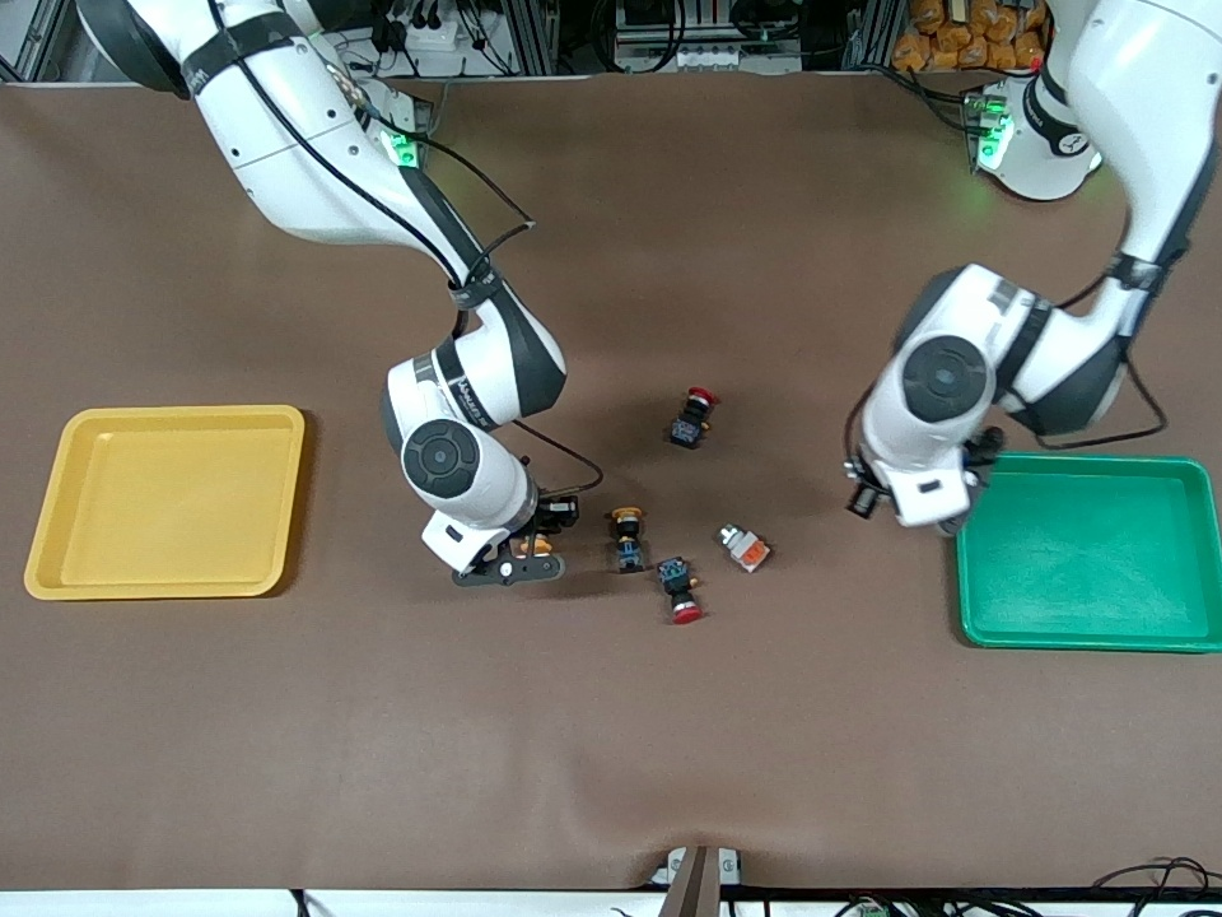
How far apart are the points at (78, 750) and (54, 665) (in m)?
0.116
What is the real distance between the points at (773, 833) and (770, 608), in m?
0.262
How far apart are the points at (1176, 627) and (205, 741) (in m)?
1.206
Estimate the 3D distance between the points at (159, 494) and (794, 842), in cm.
94.2
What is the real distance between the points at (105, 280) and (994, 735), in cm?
140.1
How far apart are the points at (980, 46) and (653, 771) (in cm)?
202.3
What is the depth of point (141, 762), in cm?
100.5
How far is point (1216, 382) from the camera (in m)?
1.156
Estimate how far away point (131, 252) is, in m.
1.263
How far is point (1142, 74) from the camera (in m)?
0.599
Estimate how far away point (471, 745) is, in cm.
100.8
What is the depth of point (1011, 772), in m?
0.986
